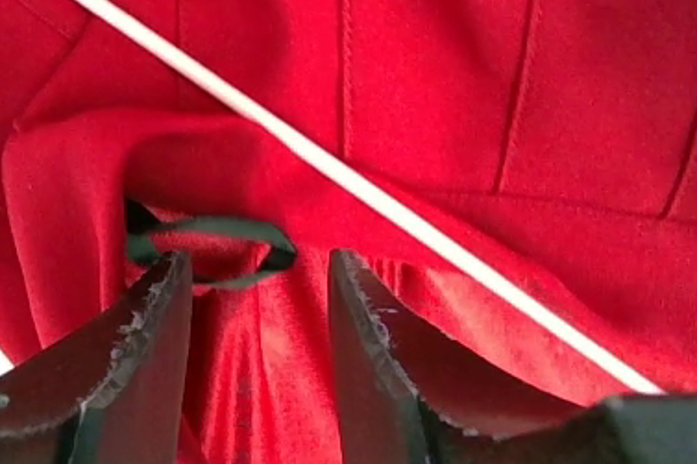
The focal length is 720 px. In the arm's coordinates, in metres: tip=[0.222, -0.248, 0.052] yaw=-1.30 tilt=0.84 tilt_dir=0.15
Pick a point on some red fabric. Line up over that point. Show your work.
Red fabric: at (603, 132)
Going straight down, the gripper lands at: (247, 254)
Gap right in the picture: about 0.079 m
Gap up in the picture: about 0.028 m
Picture right, in the arm's axes = (cos(yaw), sin(yaw)) = (cos(-1.30), sin(-1.30)) = (0.267, -0.964)
Picture up, in the arm's axes = (-sin(yaw), cos(yaw)) = (0.964, 0.267)
Move = gap right * picture right + gap up * picture up = 0.079 * (0.267, -0.964) + 0.028 * (0.964, 0.267) = (0.048, -0.069) m
Target = tip + move = (0.222, -0.248) + (0.048, -0.069) = (0.270, -0.317) m
Distance to move = sqrt(0.048^2 + (-0.069)^2) = 0.084 m
Already lined up (within 0.02 m)? 0.084 >= 0.02, so no
